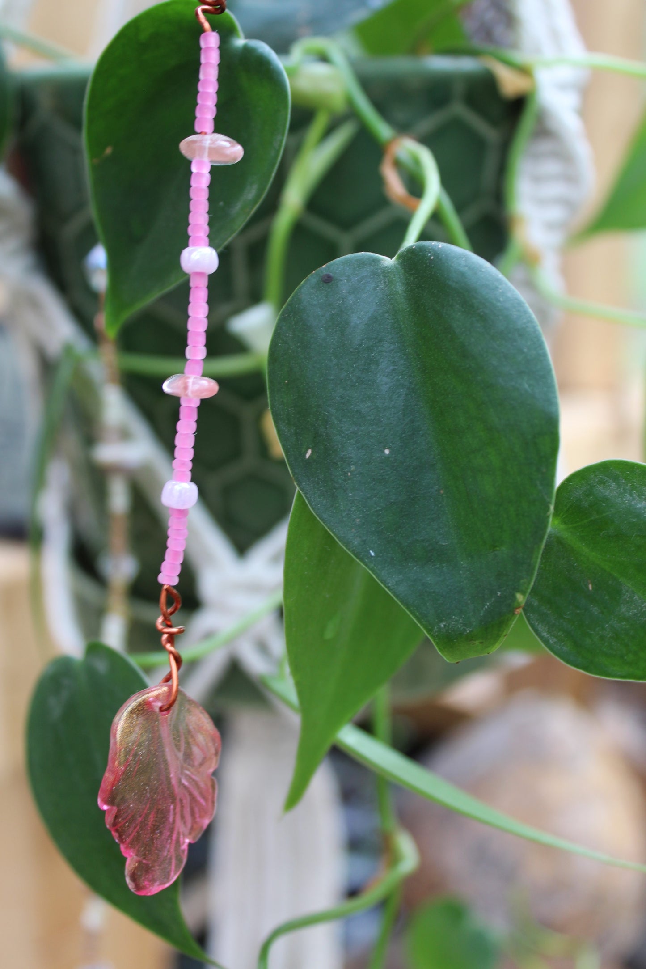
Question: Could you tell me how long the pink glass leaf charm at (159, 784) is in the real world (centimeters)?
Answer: Roughly 2.5 cm at its longest.

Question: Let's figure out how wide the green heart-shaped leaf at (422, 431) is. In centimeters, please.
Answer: It measures about 3.0 cm.

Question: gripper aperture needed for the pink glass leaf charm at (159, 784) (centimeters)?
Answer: Around 1.3 cm across.

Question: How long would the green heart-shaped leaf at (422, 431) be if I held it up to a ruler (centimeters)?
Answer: 4.6 cm end to end.

